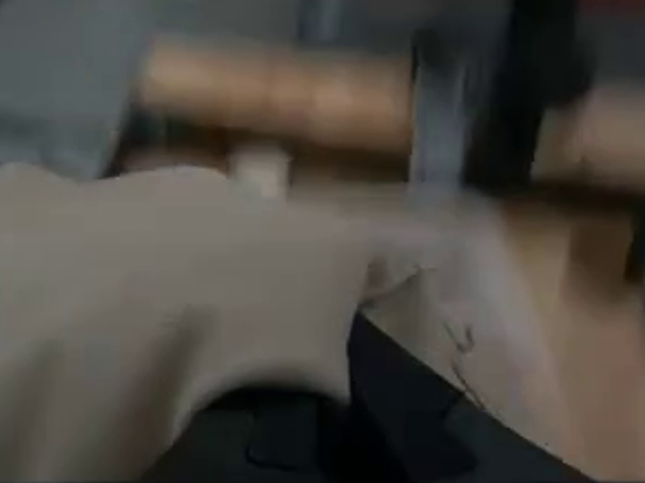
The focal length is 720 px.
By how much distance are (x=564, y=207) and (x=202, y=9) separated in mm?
1868

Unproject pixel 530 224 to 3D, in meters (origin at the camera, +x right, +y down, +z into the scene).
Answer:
(0.206, -0.017, 0.734)

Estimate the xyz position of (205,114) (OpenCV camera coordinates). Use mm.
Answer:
(-136, -146, 810)

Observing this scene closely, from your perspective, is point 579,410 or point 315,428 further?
point 579,410

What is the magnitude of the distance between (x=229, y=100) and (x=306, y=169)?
140 mm

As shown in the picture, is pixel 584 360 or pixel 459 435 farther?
pixel 584 360

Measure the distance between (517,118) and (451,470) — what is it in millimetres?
645

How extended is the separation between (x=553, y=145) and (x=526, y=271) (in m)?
0.121

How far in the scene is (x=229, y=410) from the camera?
2.81 inches

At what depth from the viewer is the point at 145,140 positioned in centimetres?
77.9

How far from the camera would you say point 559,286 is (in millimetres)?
684

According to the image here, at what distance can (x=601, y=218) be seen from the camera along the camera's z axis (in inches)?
29.31

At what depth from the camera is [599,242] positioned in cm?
72.3

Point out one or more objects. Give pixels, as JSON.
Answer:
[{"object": "cloth", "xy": [216, 306]}]

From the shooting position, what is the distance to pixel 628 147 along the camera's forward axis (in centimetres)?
82.2

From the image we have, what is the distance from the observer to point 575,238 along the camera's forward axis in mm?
726

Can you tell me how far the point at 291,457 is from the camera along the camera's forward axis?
0.205 ft

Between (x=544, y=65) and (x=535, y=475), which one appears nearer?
(x=535, y=475)
